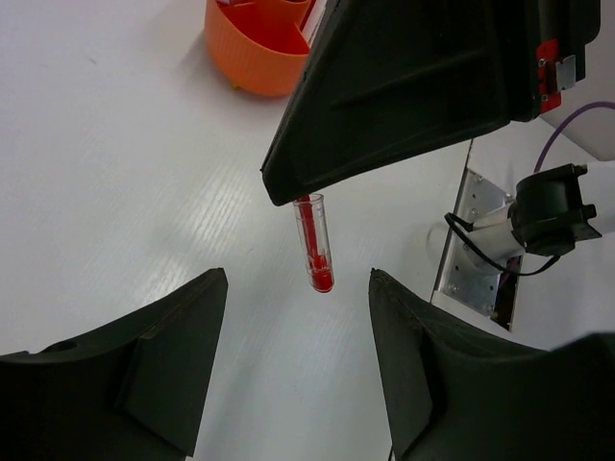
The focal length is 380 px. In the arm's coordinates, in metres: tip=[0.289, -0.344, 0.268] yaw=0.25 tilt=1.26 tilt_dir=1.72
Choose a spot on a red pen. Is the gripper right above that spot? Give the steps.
Red pen: pixel (315, 252)
Spot straight below the gripper: (294, 277)
Error right in the image: about 0.002 m
Error up in the image: about 0.005 m
Image right, in the arm's axes = (cos(yaw), sin(yaw)) = (cos(0.25), sin(0.25)) = (0.969, 0.247)
Image up, in the arm's axes = (-sin(yaw), cos(yaw)) = (-0.247, 0.969)
Move = error right * image right + error up * image up = 0.002 * (0.969, 0.247) + 0.005 * (-0.247, 0.969) = (0.001, 0.005) m
Target = tip + move = (0.289, -0.344) + (0.001, 0.005) = (0.290, -0.339) m
Distance to move = sqrt(0.001^2 + 0.005^2) = 0.005 m
Lined up (within 0.02 m)? 0.005 < 0.02, so yes
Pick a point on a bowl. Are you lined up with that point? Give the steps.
Bowl: pixel (252, 47)
Spot straight below the gripper: (294, 277)
Error right in the image: about -0.003 m
Error up in the image: about 0.276 m
Image right, in the arm's axes = (cos(yaw), sin(yaw)) = (cos(0.25), sin(0.25)) = (0.969, 0.247)
Image up, in the arm's axes = (-sin(yaw), cos(yaw)) = (-0.247, 0.969)
Move = error right * image right + error up * image up = -0.003 * (0.969, 0.247) + 0.276 * (-0.247, 0.969) = (-0.071, 0.267) m
Target = tip + move = (0.289, -0.344) + (-0.071, 0.267) = (0.218, -0.077) m
Distance to move = sqrt((-0.071)^2 + 0.267^2) = 0.276 m
Lined up (within 0.02 m)? 0.276 >= 0.02, so no
